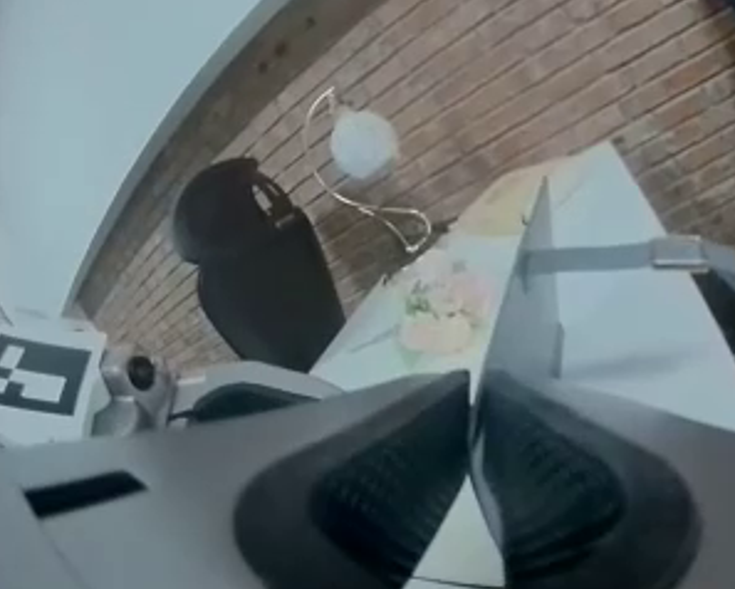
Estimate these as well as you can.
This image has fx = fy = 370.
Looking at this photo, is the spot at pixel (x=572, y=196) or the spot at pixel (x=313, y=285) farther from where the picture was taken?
the spot at pixel (x=313, y=285)

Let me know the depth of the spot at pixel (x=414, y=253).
78.0 cm

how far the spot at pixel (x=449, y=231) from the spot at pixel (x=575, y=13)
55.5 cm

